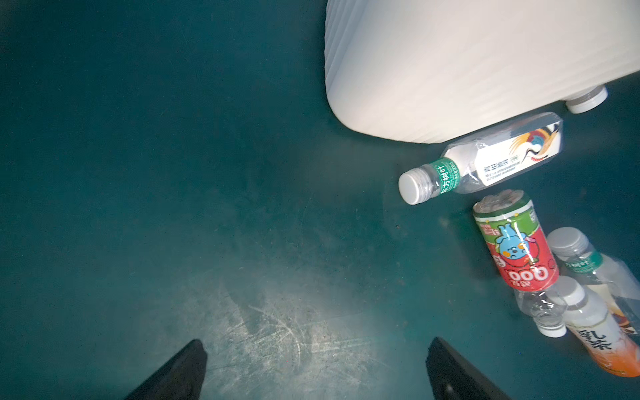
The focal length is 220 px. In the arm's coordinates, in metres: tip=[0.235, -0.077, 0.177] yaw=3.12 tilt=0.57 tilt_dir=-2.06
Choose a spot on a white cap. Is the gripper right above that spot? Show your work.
White cap: pixel (567, 240)
Spot straight below the gripper: (276, 263)
Offset right in the picture ≈ 0.421 m
Offset up in the picture ≈ 0.016 m
Picture right, in the arm's axes = (cos(yaw), sin(yaw)) = (cos(3.12), sin(3.12)) = (-1.000, 0.022)
Picture up, in the arm's axes = (-sin(yaw), cos(yaw)) = (-0.022, -1.000)
Move = offset right × picture right + offset up × picture up = 0.421 × (-1.000, 0.022) + 0.016 × (-0.022, -1.000) = (-0.421, -0.007) m
Target = tip + move = (0.235, -0.077) + (-0.421, -0.007) = (-0.186, -0.084) m
Distance to move = √((-0.421)² + (-0.007)²) = 0.421 m
Lined up (within 0.02 m)? 0.421 ≥ 0.02, so no
